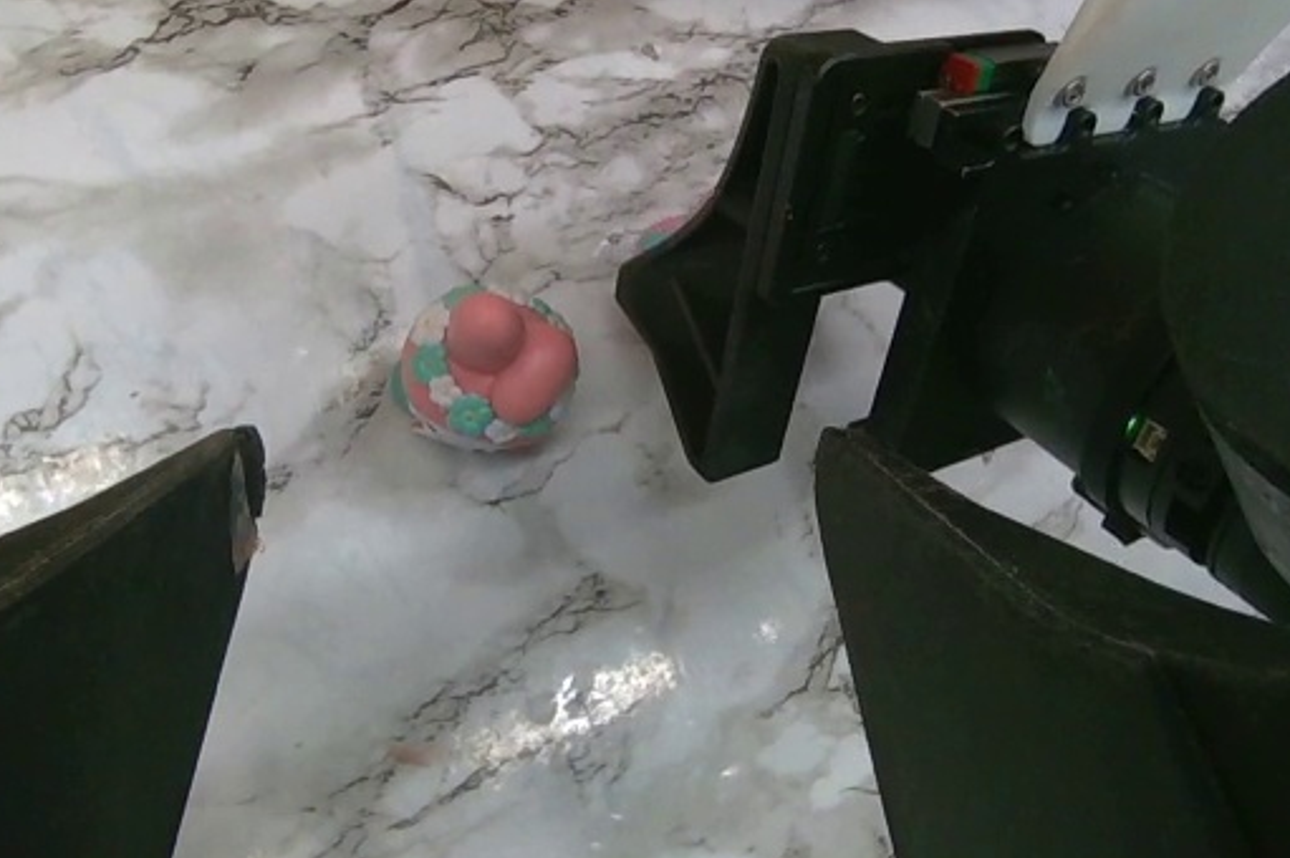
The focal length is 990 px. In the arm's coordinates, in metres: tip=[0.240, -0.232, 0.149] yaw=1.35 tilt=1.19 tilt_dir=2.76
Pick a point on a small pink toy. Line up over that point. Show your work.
Small pink toy: at (483, 382)
Going straight down, the gripper lands at: (374, 529)
Error right in the picture ≈ 0.014 m
Error up in the picture ≈ 0.030 m
Picture right, in the arm's axes = (cos(yaw), sin(yaw)) = (cos(1.35), sin(1.35)) = (0.219, 0.976)
Picture up, in the arm's axes = (-sin(yaw), cos(yaw)) = (-0.976, 0.219)
Move = error right × picture right + error up × picture up = 0.014 × (0.219, 0.976) + 0.030 × (-0.976, 0.219) = (-0.026, 0.020) m
Goal = tip + move = (0.240, -0.232) + (-0.026, 0.020) = (0.214, -0.212) m
Length of the move = √((-0.026)² + 0.020²) = 0.033 m
Lined up to begin with (within 0.02 m)? 0.033 ≥ 0.02, so no
